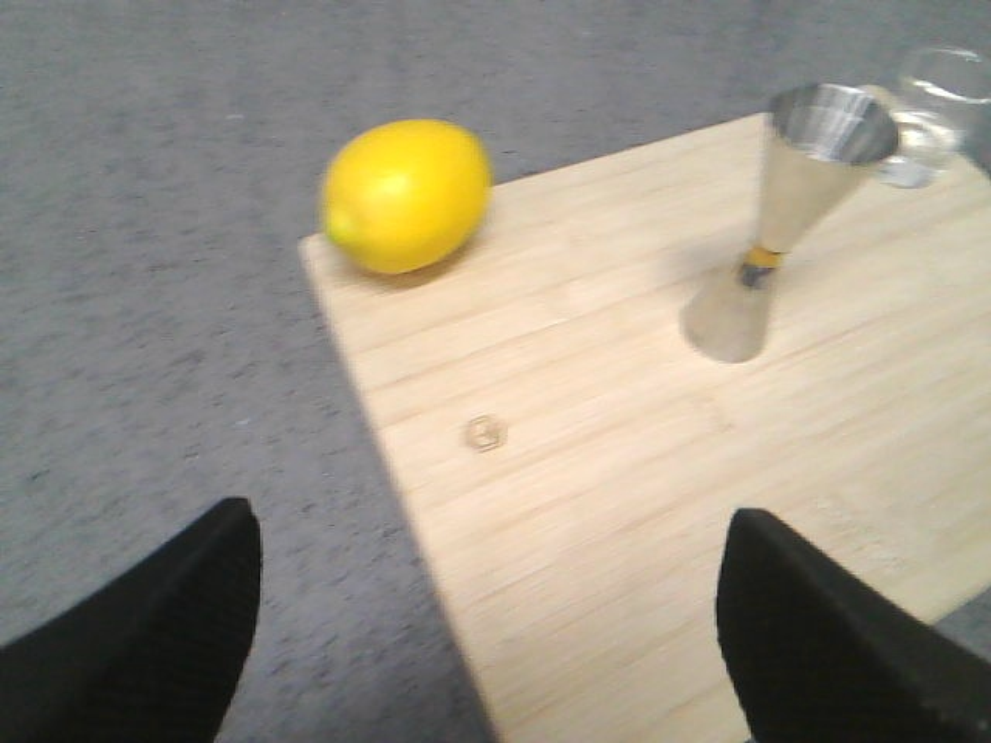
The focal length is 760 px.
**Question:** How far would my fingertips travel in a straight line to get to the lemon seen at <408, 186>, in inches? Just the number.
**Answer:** 9.0

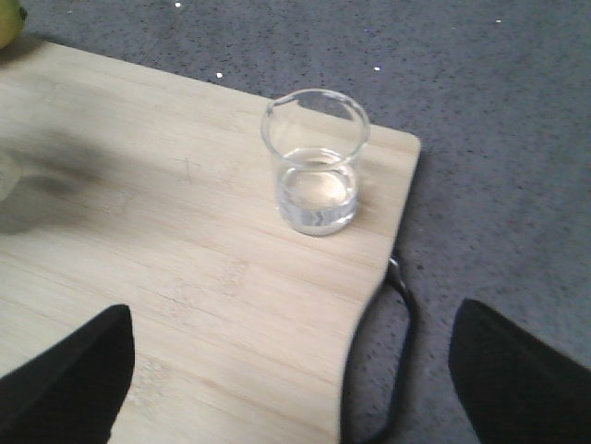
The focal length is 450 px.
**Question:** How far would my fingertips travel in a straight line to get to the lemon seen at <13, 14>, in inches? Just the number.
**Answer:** 13.0

